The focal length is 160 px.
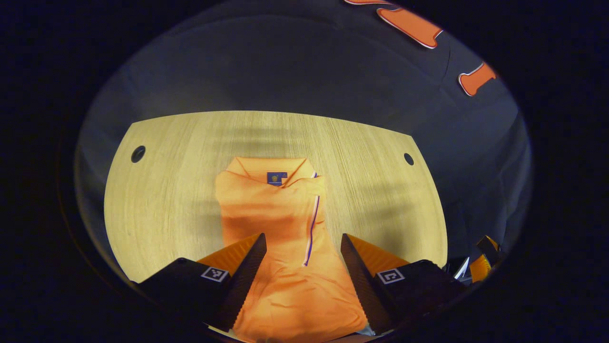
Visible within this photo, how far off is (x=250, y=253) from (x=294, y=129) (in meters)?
0.374

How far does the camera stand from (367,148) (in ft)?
1.422

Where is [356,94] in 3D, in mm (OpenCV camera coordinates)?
(129, -228, 315)

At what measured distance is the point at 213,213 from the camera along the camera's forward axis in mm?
255

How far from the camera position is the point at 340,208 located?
0.329 m

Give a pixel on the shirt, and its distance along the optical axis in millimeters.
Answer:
[280,224], 274 millimeters

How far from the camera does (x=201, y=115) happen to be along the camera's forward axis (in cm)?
36.1

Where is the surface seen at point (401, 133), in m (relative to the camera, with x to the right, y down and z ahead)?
(0.367, -0.177, 0.472)

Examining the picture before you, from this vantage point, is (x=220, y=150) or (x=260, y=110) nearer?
(x=220, y=150)

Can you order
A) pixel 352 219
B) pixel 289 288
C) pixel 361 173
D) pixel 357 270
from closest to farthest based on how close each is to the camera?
pixel 357 270
pixel 289 288
pixel 352 219
pixel 361 173

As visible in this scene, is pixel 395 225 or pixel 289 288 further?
pixel 395 225

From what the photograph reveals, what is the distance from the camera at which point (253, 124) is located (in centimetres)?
38.7

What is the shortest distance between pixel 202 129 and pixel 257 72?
23.4 cm

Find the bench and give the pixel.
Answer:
(166, 191)

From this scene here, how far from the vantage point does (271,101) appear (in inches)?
13.83

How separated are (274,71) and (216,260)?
14.34 inches

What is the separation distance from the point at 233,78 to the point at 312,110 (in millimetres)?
235

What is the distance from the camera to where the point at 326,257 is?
265 millimetres

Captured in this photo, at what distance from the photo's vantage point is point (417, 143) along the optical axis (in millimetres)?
522
